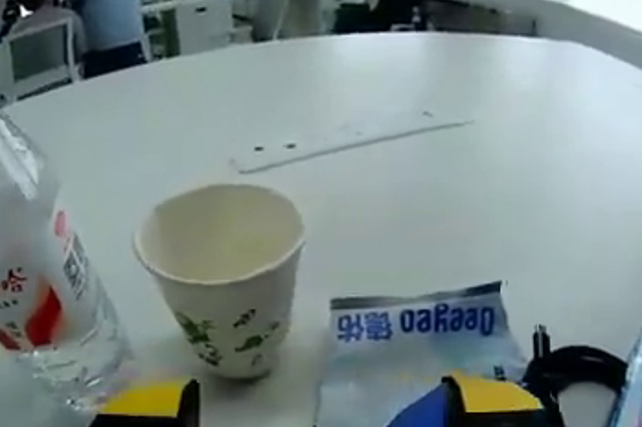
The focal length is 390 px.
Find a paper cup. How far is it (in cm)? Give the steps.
Position in the image: (219, 247)
Edges: (191, 191), (280, 339)
Size in pixels = sqrt((280 - 191)**2 + (339 - 191)**2) = 173 px
True size ~ 8.2 cm
Distance = focal length * true size / size in pixels = 390 * 8.2 / 173 = 18.5 cm
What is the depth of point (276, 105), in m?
0.503
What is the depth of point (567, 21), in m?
1.811
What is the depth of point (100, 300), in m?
0.154
